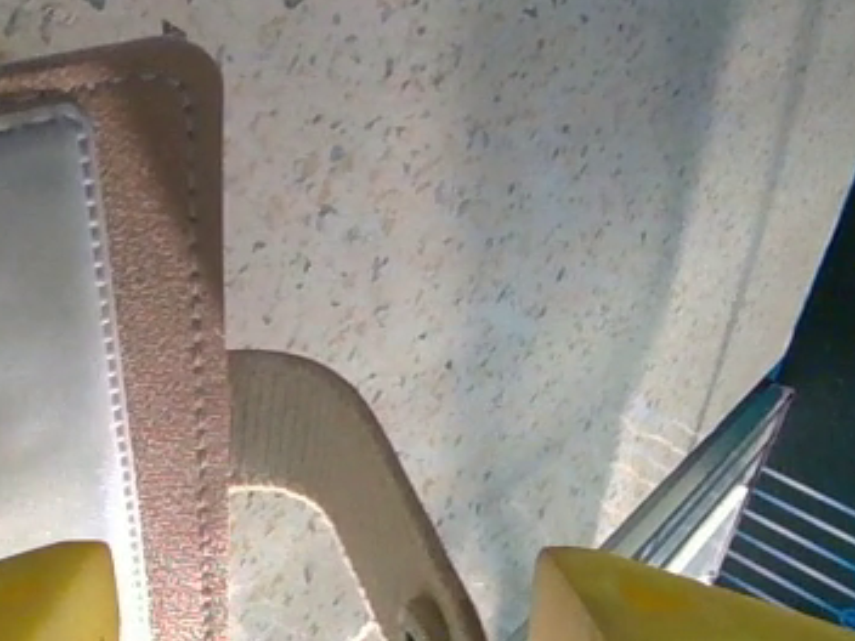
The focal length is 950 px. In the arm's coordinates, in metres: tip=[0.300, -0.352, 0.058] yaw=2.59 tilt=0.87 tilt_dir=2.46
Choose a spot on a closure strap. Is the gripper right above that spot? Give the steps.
Closure strap: pixel (346, 503)
Going straight down, the gripper lands at: (181, 492)
Gap right in the image ≈ 0.014 m
Gap up in the image ≈ -0.004 m
Image right, in the arm's axes = (cos(yaw), sin(yaw)) = (cos(2.59), sin(2.59)) = (-0.852, 0.524)
Image up, in the arm's axes = (-sin(yaw), cos(yaw)) = (-0.524, -0.852)
Move = gap right × image right + gap up × image up = 0.014 × (-0.852, 0.524) + (-0.004) × (-0.524, -0.852) = (-0.010, 0.011) m
New position = tip + move = (0.300, -0.352) + (-0.010, 0.011) = (0.290, -0.341) m
Distance to move = √((-0.010)² + 0.011²) = 0.015 m
Lined up (within 0.02 m)? 0.015 < 0.02, so yes
